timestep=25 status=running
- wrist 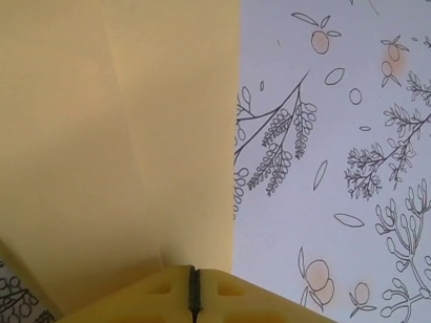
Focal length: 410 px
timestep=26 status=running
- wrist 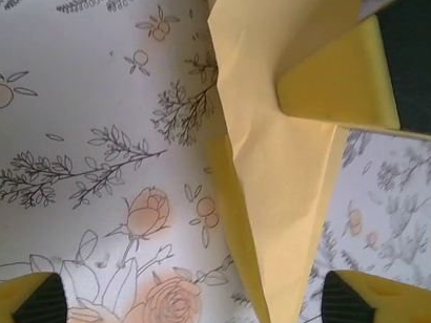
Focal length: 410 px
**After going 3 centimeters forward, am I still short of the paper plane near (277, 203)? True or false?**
True

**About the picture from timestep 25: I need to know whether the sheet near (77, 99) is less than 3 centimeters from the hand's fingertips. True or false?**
False

